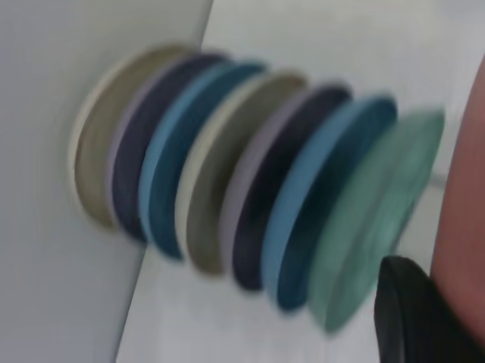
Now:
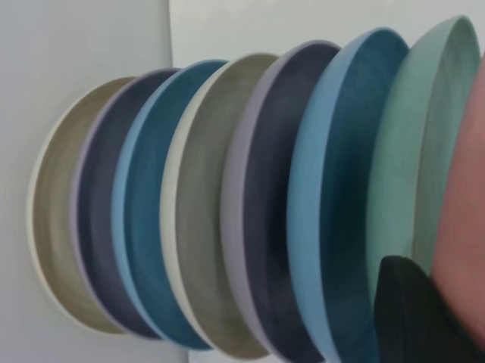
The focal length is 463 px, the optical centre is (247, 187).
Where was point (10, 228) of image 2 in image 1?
[39, 130]
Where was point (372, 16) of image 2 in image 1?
[378, 56]
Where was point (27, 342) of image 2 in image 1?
[26, 223]
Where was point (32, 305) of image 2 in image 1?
[38, 195]
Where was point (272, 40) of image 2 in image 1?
[294, 41]
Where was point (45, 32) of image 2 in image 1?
out of view
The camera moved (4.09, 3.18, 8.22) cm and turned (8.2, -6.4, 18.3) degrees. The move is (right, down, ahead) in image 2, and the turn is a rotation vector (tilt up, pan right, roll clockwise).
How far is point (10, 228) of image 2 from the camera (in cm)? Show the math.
In image 1: (39, 130)
Lens distortion: small
Corrected for the turn = (39, 130) rotated by (-8.2, 6.4, -18.3) degrees = (101, 254)
Parallax in x = 101 − 10 = 91 px
Pixels from centre = 101 − 247 = -146 px
Depth = (focal length × move right − pixels from centre × move ahead) ÷ parallax = (463 × 4.09 − (-146) × 8.22) ÷ 91 = (1893.67 − (-1200.12)) ÷ 91 = 3093.79 ÷ 91 = 34.0 cm
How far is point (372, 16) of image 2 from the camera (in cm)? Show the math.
In image 1: (378, 56)
Lens distortion: small
Corrected for the turn = (378, 56) rotated by (-8.2, 6.4, -18.3) degrees = (391, 79)
Parallax in y = 79 − 16 = 63 px
Pixels from centre = 79 − 187 = -108 px
Depth = (focal length × move down − pixels from centre × move ahead) ÷ parallax = (463 × 3.18 − (-108) × 8.22) ÷ 63 = (1472.34 − (-887.76)) ÷ 63 = 2360.1 ÷ 63 = 37.5 cm
